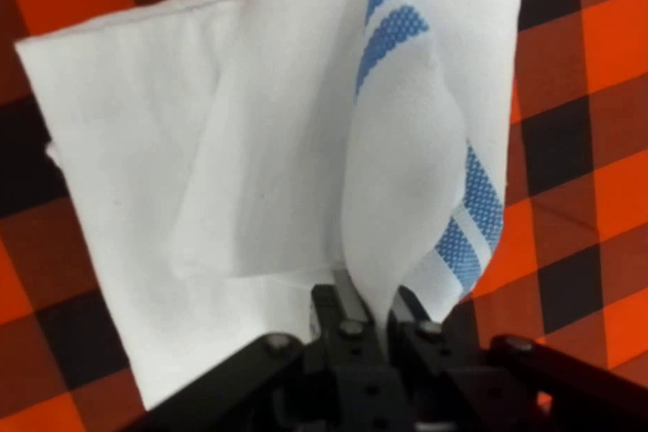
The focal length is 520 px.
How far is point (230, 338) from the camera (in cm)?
22.7
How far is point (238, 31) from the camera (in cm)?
17.5
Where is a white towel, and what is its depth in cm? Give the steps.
Pixel: (279, 123)
Edges: (81, 225), (509, 96)
Apparent size = sqrt((509 - 81)**2 + (225 - 96)**2) = 447 px
True size ~ 15.8 cm
Distance from the camera = focal length * true size / apparent size = 520 * 15.8 / 447 = 18.4 cm
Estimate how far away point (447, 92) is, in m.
0.149
